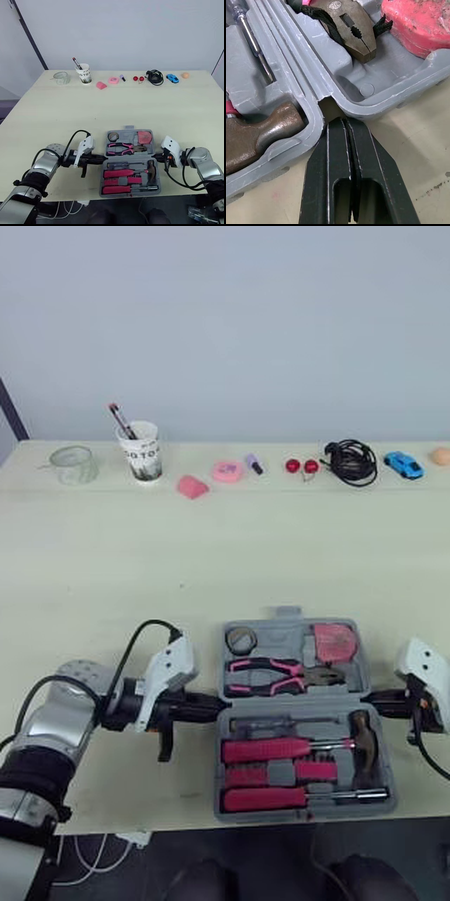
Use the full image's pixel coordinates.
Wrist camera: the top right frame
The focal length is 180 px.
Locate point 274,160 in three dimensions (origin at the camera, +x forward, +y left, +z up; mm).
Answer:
(80, 28, -22)

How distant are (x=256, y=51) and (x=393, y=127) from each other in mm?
95

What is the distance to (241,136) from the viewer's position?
87 millimetres

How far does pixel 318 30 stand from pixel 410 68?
0.190ft

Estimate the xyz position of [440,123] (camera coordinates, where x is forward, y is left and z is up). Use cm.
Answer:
(9.8, -5.3, -0.6)

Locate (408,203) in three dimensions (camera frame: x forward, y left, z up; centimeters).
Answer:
(5.5, -2.1, -2.7)

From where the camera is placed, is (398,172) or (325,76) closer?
(398,172)

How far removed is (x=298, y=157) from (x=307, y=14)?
3.47 inches

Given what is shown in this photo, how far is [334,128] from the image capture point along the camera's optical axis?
3.38 inches

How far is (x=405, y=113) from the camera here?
0.101m

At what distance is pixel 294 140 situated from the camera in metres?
0.081

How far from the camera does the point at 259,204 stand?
0.310 feet

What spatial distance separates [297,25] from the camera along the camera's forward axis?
111mm

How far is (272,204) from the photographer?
0.308 feet

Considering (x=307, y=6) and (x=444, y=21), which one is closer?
(x=444, y=21)

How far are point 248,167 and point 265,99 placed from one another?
0.127 ft

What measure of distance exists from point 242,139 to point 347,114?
0.175 feet

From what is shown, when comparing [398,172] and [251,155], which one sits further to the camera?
[251,155]

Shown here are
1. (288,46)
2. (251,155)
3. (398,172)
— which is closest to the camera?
(398,172)

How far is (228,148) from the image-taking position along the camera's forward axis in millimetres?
85

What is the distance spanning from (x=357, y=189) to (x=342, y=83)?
0.059 metres

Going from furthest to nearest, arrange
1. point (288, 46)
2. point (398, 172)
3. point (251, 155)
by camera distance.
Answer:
1. point (288, 46)
2. point (251, 155)
3. point (398, 172)

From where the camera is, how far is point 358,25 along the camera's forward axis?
0.105 metres
